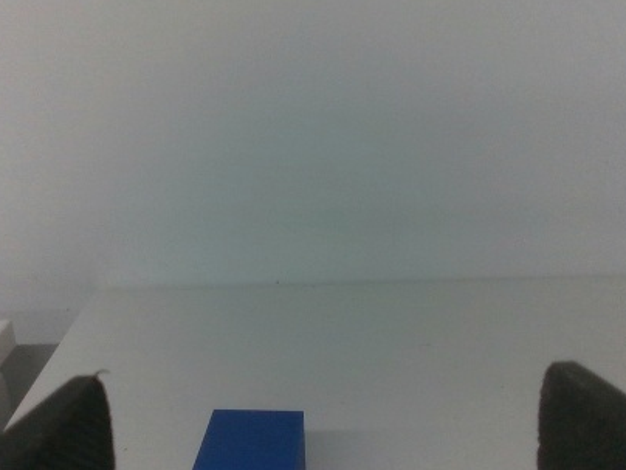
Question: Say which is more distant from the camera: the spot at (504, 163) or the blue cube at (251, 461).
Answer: spot at (504, 163)

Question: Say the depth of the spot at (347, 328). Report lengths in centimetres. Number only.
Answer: 56.6

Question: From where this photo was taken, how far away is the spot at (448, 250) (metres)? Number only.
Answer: 0.631

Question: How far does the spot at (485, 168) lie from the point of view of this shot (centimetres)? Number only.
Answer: 60.2

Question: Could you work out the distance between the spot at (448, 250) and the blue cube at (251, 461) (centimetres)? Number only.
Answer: 34.5

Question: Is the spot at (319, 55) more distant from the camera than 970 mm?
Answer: No

